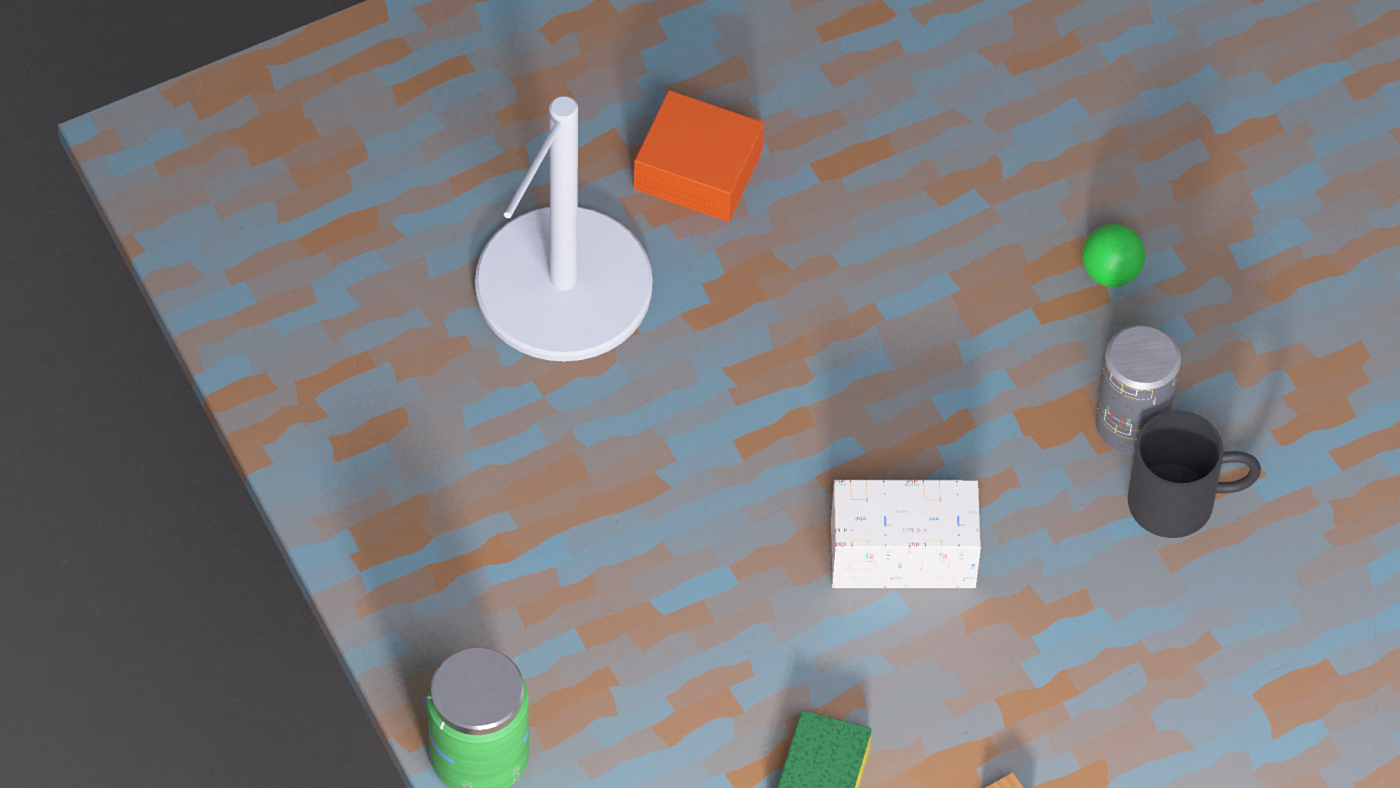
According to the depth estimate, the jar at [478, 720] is four hundred ninety-seven centimetres from the camera.
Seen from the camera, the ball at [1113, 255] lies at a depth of five hundred thirty centimetres.
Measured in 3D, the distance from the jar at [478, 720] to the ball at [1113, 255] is seventy-six centimetres.
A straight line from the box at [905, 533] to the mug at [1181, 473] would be twenty-eight centimetres long.
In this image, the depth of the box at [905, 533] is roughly five hundred thirteen centimetres.
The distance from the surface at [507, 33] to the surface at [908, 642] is seventy-three centimetres.
